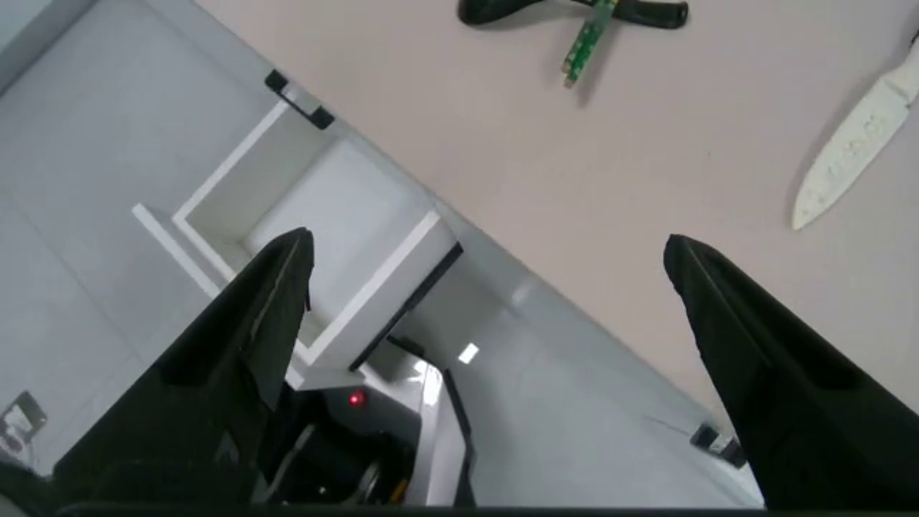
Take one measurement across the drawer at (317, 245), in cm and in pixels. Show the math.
Physical size ≈ 35.6 cm
Opposite edges: (232, 154), (389, 321)
Size in pixels = √((389 - 232)² + (321 - 154)²) = 229 px
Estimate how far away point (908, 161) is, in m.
0.343
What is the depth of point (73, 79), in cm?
151.1
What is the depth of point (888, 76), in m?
0.358
